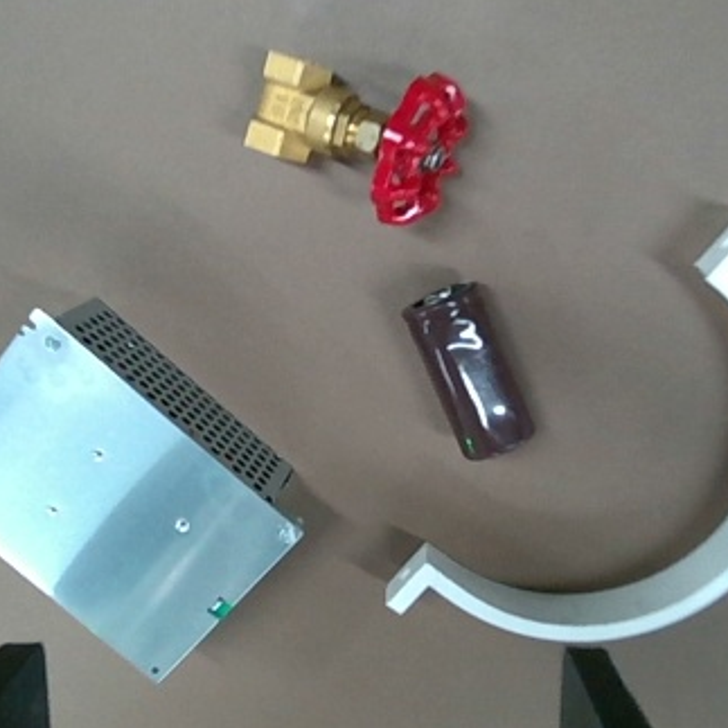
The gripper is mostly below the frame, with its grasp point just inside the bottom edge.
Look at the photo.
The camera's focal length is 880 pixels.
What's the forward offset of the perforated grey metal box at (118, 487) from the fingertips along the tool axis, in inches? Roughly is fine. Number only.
7
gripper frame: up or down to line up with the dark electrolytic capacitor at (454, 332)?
up
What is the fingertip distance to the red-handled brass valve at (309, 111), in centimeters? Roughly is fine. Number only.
20
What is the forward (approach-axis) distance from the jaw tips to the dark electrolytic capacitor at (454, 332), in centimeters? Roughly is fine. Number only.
15
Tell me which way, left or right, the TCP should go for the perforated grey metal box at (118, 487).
left
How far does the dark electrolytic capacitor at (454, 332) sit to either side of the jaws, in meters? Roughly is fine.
right by 0.04
